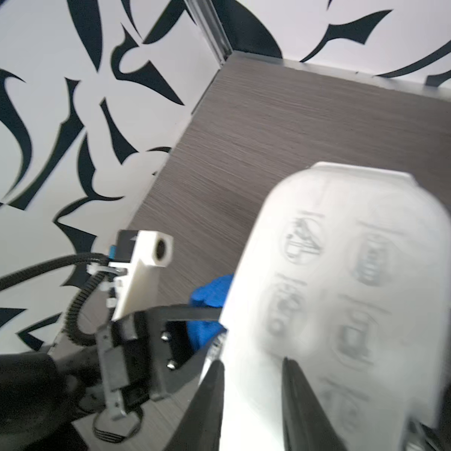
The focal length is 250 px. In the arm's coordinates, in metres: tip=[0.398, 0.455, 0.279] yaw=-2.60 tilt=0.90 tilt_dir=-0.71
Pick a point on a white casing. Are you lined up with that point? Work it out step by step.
White casing: pixel (340, 293)
Where the gripper would land if it went straight down: (277, 366)
Gap right in the image ≈ 0.031 m
Gap up in the image ≈ 0.029 m
Image right, in the arm's axes = (cos(yaw), sin(yaw)) = (cos(-2.60), sin(-2.60)) = (-0.857, -0.516)
Image up, in the arm's axes = (-sin(yaw), cos(yaw)) = (0.516, -0.857)
Move = gap right × image right + gap up × image up = 0.031 × (-0.857, -0.516) + 0.029 × (0.516, -0.857) = (-0.012, -0.041) m
Goal = tip + move = (0.398, 0.455) + (-0.012, -0.041) = (0.386, 0.414) m
Length of the move = √((-0.012)² + (-0.041)²) = 0.043 m
Lined up (within 0.02 m)? 0.043 ≥ 0.02, so no
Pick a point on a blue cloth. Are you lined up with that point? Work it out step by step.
Blue cloth: pixel (209, 327)
Where the gripper would land if it went straight down: (277, 366)
Gap right in the image ≈ -0.084 m
Gap up in the image ≈ 0.018 m
Image right, in the arm's axes = (cos(yaw), sin(yaw)) = (cos(-2.60), sin(-2.60)) = (-0.857, -0.516)
Image up, in the arm's axes = (-sin(yaw), cos(yaw)) = (0.516, -0.857)
Move = gap right × image right + gap up × image up = -0.084 × (-0.857, -0.516) + 0.018 × (0.516, -0.857) = (0.081, 0.028) m
Goal = tip + move = (0.398, 0.455) + (0.081, 0.028) = (0.479, 0.483) m
Length of the move = √(0.081² + 0.028²) = 0.086 m
Lined up (within 0.02 m)? 0.086 ≥ 0.02, so no
